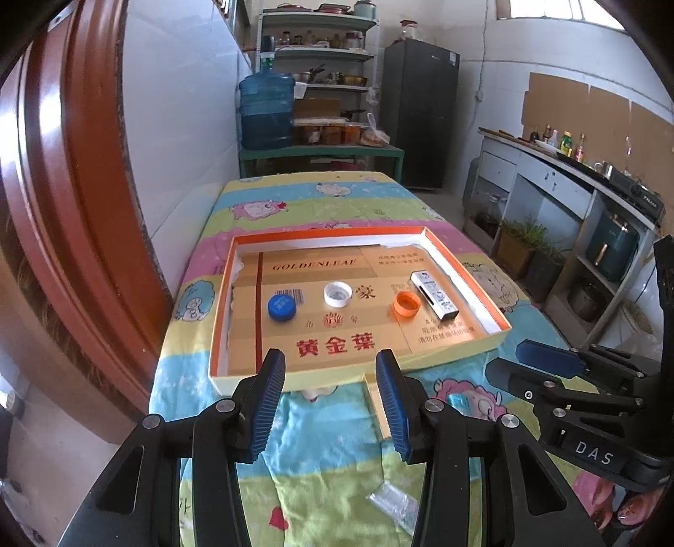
between the point at (332, 183) and the point at (441, 176) which is further from camera
the point at (441, 176)
How much distance separates the camera from the point at (350, 146)? Measure in mm.
1141 millimetres
Give the depth of the point at (293, 335) relative to the camera. Measure in mm.
256 millimetres
distance camera the point at (460, 144)
Measure in mm.
1991 millimetres
Depth of the point at (226, 170) minus depth of the point at (184, 486)? Measure in mm.
619 millimetres
Please give distance of the point at (184, 486) from the point at (460, 144). Measure in mm.
2755 millimetres
